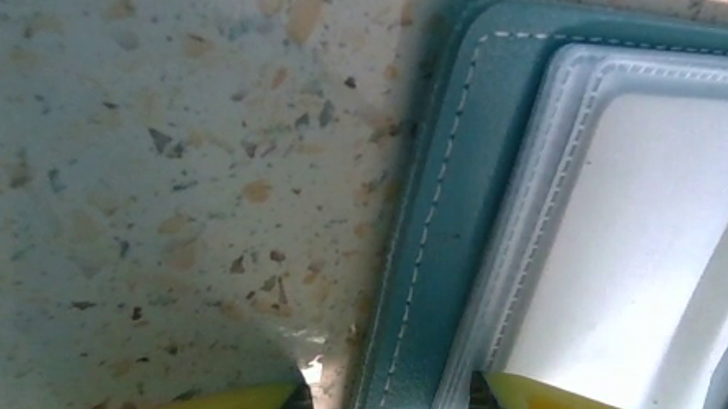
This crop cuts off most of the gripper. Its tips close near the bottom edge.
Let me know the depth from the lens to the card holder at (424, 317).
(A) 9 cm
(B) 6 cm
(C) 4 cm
A

